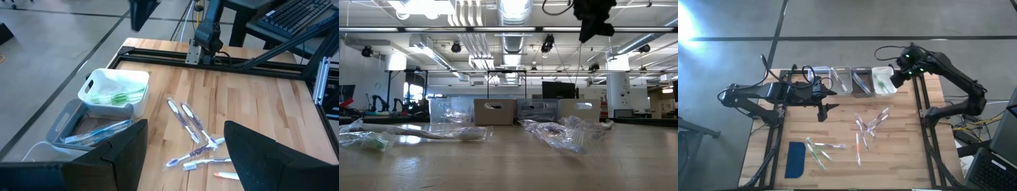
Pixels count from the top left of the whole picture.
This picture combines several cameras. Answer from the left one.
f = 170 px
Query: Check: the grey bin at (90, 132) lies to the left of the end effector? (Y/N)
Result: Y.
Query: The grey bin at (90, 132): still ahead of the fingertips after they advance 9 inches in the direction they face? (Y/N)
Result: Y.
